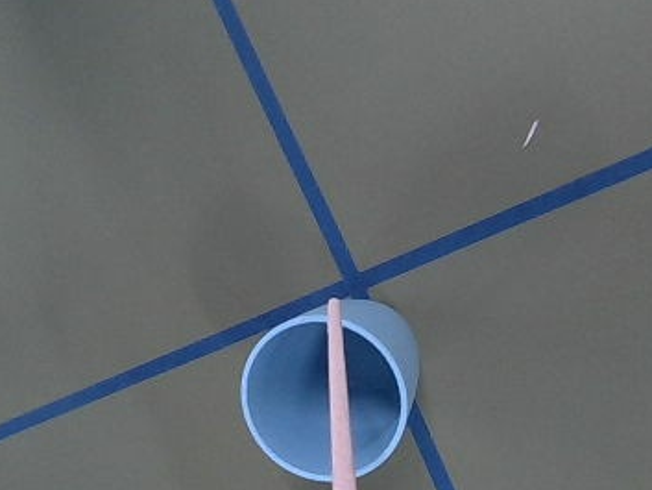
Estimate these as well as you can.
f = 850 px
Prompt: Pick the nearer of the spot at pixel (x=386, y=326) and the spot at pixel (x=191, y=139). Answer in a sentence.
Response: Of the spot at pixel (x=386, y=326) and the spot at pixel (x=191, y=139), the lower depth value goes to the spot at pixel (x=386, y=326).

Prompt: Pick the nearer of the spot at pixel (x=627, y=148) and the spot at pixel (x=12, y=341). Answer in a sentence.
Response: Of the spot at pixel (x=627, y=148) and the spot at pixel (x=12, y=341), the lower depth value goes to the spot at pixel (x=627, y=148).

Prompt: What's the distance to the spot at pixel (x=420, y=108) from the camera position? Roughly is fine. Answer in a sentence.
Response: Looking through the camera, the spot at pixel (x=420, y=108) is about 467 millimetres away.

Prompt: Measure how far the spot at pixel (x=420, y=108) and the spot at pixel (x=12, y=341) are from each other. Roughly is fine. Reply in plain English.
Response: Straight-line distance, the spot at pixel (x=420, y=108) to the spot at pixel (x=12, y=341): 304 millimetres.

